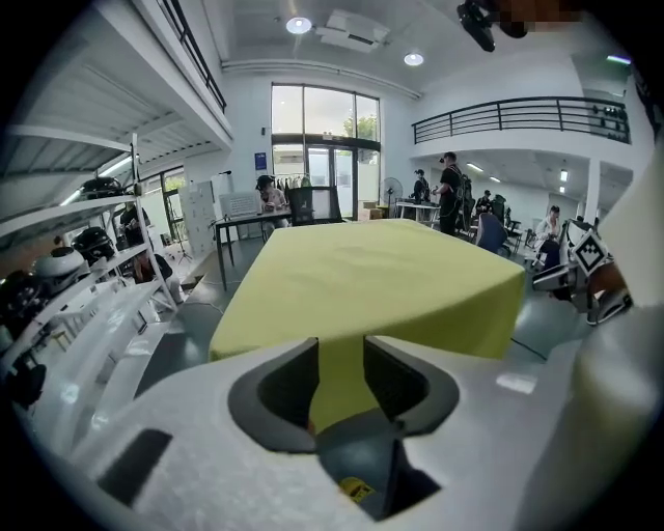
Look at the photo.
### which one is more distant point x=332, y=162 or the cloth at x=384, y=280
point x=332, y=162

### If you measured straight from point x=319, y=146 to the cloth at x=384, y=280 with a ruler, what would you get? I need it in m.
4.85 meters

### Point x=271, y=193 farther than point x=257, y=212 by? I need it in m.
0.41 meters

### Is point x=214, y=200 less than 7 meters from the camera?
yes

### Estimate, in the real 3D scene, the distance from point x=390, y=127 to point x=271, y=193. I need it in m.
4.75 meters

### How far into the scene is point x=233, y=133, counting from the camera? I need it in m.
2.77 meters

